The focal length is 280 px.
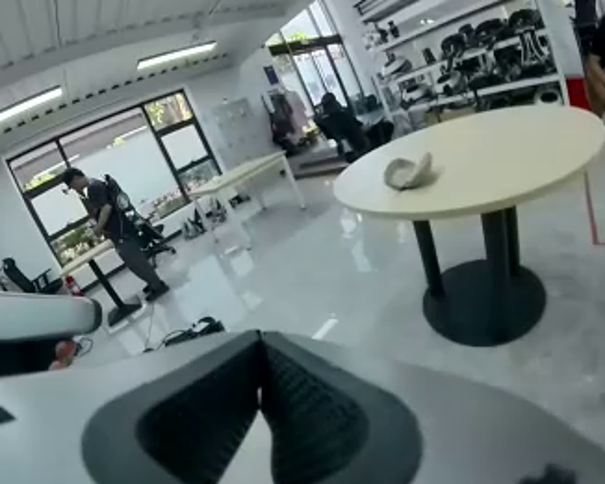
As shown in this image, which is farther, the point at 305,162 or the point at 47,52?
the point at 305,162

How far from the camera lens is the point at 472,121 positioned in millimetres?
1167

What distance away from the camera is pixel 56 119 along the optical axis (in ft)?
10.470

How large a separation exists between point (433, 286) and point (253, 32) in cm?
509.8

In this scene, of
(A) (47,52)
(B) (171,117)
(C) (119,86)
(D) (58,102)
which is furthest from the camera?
(B) (171,117)

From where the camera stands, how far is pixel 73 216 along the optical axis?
3867 mm

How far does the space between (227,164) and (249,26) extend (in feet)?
8.624

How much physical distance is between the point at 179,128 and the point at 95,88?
5.850 feet

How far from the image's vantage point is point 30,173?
10.688 feet

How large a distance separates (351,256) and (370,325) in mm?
734

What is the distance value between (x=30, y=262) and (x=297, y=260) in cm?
443.7

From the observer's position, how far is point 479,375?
0.974m

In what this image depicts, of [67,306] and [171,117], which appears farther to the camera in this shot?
[171,117]

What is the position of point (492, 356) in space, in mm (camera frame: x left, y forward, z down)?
(-754, 1008, 470)

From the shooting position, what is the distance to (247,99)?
5095mm

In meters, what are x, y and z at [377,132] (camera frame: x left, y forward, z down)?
(-0.884, 3.022, -1.226)

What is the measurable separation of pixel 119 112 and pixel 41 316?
552.4cm

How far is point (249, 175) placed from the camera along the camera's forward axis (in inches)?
112.66

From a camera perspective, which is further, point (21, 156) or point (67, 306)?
point (21, 156)

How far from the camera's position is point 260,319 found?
6.098 feet

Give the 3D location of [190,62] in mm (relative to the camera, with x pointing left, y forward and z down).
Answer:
(2099, 4360, -3411)

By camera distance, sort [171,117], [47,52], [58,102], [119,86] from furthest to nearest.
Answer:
[171,117] > [119,86] > [58,102] > [47,52]

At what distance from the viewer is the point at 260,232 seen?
131.17 inches
